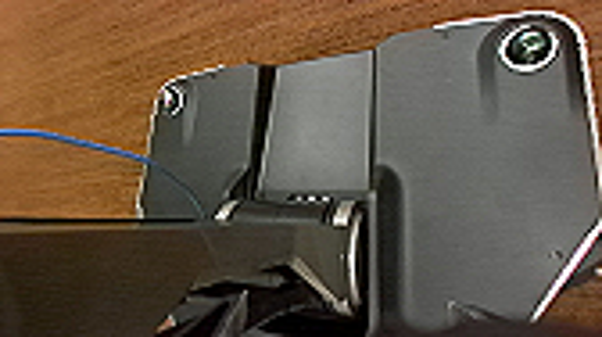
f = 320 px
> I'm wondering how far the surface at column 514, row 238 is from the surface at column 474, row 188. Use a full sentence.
The vector from the surface at column 474, row 188 to the surface at column 514, row 238 has a length of 6.8cm.
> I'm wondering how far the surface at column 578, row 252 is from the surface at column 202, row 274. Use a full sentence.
The vector from the surface at column 202, row 274 to the surface at column 578, row 252 has a length of 38.2cm.
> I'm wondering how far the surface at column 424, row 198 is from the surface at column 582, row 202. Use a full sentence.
The vector from the surface at column 582, row 202 to the surface at column 424, row 198 has a length of 15.5cm.
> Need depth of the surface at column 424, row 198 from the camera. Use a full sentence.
The scene depth at the surface at column 424, row 198 is 39.1cm.
